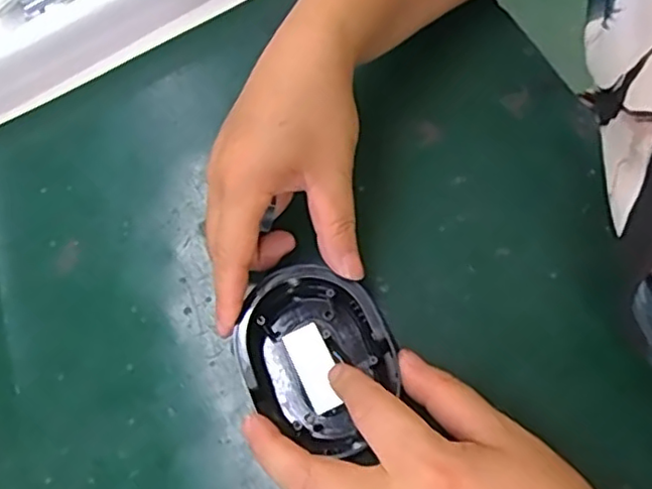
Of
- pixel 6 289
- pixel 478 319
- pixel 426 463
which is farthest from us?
pixel 6 289

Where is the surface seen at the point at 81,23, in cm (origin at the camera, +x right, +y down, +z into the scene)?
(-16.2, -14.6, 39.7)

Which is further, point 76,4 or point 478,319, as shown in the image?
point 76,4

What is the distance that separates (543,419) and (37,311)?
0.897 ft

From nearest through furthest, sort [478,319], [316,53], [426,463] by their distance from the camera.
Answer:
[426,463] < [316,53] < [478,319]

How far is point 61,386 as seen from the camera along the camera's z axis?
0.342m

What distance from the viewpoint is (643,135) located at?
0.819 ft

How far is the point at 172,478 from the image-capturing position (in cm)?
31.8

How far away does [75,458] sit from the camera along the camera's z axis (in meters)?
0.325

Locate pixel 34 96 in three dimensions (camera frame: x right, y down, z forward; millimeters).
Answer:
(-207, -105, 426)

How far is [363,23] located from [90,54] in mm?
213

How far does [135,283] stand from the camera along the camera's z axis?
35.9 centimetres

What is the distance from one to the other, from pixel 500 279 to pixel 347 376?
9.8cm

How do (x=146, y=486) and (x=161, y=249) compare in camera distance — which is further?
(x=161, y=249)

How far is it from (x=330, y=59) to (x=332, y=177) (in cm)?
5.7

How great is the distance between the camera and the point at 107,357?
0.346 m

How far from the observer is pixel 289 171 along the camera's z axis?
306 millimetres

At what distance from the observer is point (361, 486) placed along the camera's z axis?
10.33 inches

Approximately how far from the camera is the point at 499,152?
1.220 ft

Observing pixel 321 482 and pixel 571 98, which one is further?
pixel 571 98

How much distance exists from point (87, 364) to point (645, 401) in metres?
0.275

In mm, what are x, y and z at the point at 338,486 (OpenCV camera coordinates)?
(4, 95, 262)

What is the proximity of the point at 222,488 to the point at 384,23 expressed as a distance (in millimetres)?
249
